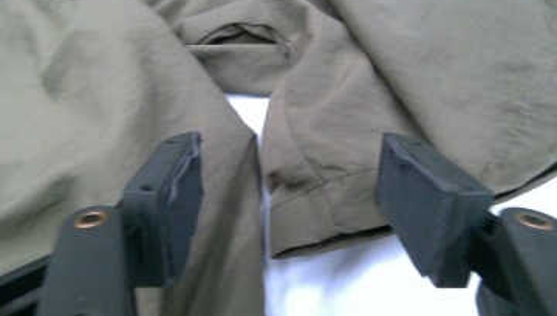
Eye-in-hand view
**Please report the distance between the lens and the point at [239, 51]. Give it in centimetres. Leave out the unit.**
16.6

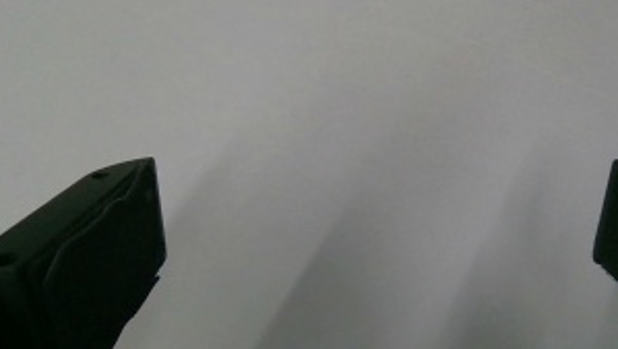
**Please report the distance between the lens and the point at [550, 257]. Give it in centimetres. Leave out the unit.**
13.3

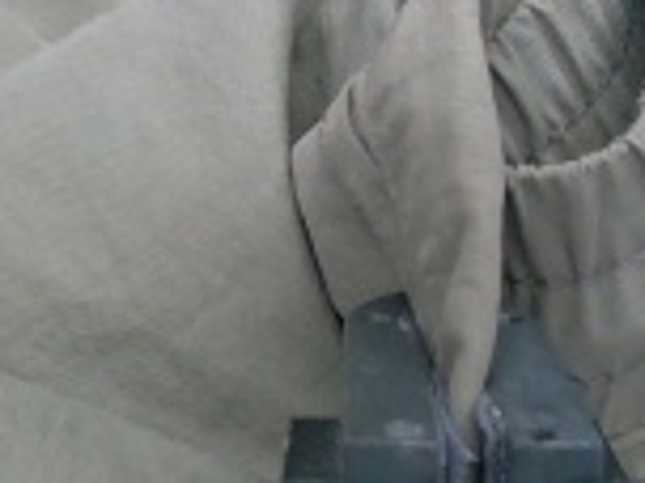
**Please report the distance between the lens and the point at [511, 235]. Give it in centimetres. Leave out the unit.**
9.6

